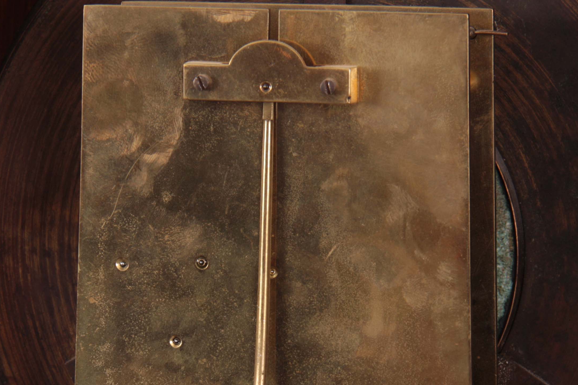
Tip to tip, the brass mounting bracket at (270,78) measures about 6.3cm.
